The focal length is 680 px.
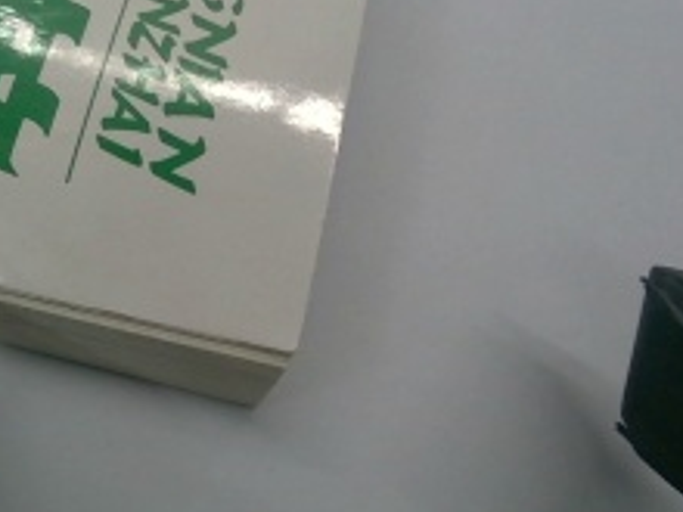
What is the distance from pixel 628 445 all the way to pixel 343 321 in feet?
0.153

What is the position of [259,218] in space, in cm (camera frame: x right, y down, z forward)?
(-1.1, -0.5, 8.7)

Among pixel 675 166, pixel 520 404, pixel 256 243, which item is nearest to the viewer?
pixel 256 243

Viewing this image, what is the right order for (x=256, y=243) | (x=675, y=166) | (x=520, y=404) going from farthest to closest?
(x=675, y=166), (x=520, y=404), (x=256, y=243)

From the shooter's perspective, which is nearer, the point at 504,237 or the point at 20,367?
the point at 20,367

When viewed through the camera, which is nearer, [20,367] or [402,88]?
[20,367]

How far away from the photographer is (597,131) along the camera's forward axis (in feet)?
0.433

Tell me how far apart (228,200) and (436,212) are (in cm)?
4.4

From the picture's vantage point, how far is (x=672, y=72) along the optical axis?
0.464 feet

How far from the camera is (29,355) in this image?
3.64 inches

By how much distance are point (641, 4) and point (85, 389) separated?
0.132 m

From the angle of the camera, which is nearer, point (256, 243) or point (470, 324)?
point (256, 243)

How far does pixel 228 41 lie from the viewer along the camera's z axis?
3.97 inches

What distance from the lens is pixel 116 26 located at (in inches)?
4.25

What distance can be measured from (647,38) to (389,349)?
0.280 feet

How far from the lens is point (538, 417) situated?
0.359 ft

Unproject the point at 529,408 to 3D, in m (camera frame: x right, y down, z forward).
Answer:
(0.028, 0.023, 0.110)

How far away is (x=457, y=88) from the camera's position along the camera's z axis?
0.131 metres

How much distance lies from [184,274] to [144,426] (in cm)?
2.3

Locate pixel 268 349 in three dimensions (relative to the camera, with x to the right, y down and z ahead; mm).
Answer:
(-10, 12, 89)

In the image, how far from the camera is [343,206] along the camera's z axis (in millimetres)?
117

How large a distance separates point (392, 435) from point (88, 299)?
0.049 metres

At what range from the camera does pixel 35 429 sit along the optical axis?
0.308 feet
